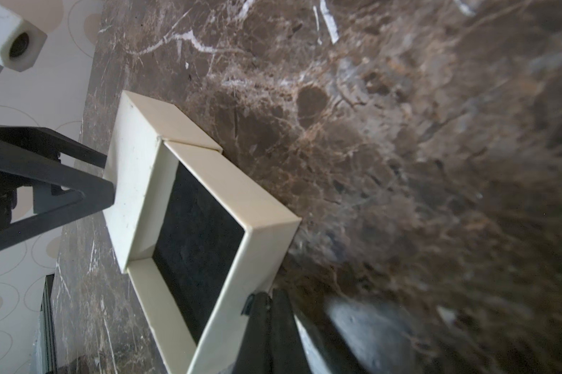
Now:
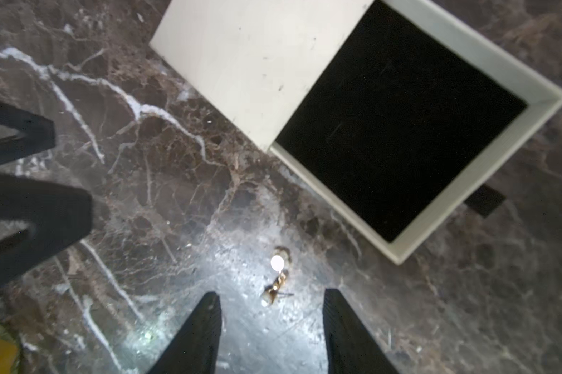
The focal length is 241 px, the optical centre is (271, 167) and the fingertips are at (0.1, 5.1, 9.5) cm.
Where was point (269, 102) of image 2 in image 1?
[123, 235]
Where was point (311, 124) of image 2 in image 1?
[164, 244]
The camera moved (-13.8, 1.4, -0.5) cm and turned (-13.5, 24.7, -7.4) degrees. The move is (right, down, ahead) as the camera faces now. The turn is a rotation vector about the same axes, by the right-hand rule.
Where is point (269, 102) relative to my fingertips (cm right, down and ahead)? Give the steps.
Same point in image 1: (123, 235)
Lens distortion: small
Without the rotation = (123, 235) rotated by (13.5, -24.7, 7.4) degrees = (-86, 158)
Disparity in x = -86 − 269 = -355 px
Pixels from centre = -86 − 271 = -357 px
Depth = (focal length × move right − pixels from centre × move ahead) / disparity = (241 × (-13.8) − (-357) × (-0.5)) / (-355) = (-3325.8 − 178.5) / (-355) = -3504.3 / (-355) = 9.9 cm
Right of the camera ≈ -0.1 cm
Down from the camera ≈ -2.5 cm
From the fingertips = (right, down, depth) − fingertips = (-0.1, -2.5, 9.9) − (0.1, 5.1, 9.5) = (-0.2, -7.6, 0.4) cm
Would the fingertips close on that exact spot? no
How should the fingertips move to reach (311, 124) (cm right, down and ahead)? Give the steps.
Same point in image 1: (164, 244)
Lens distortion: small
Without the rotation = (164, 244) rotated by (13.5, -24.7, 7.4) degrees = (-1, 174)
Disparity in x = -1 − 311 = -312 px
Pixels from centre = -1 − 271 = -272 px
Depth = (focal length × move right − pixels from centre × move ahead) / disparity = (241 × (-13.8) − (-272) × (-0.5)) / (-312) = (-3325.8 − 136) / (-312) = -3461.8 / (-312) = 11.1 cm
Right of the camera ≈ 1.8 cm
Down from the camera ≈ -1.8 cm
From the fingertips = (right, down, depth) − fingertips = (1.8, -1.8, 11.1) − (0.1, 5.1, 9.5) = (1.7, -6.9, 1.6) cm
Would the fingertips close on that exact spot? no
